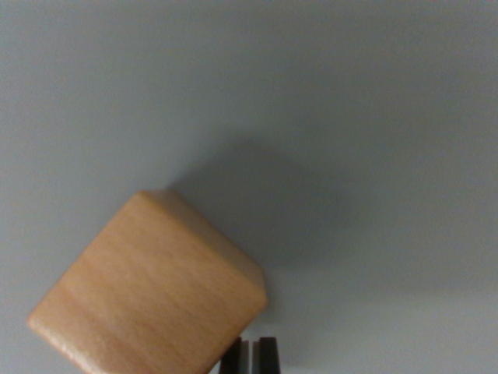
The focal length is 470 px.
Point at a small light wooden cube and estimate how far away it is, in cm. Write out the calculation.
Location: (159, 295)
Endpoints: (88, 247), (217, 360)
Size in pixels = √((217 - 88)² + (360 - 247)²) = 171 px
Actual size ≈ 4.3 cm
Depth = focal length × actual size / size in pixels = 470 × 4.3 / 171 = 11.8 cm
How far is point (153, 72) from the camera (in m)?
0.163
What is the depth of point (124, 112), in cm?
16.3
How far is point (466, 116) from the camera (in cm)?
16.6
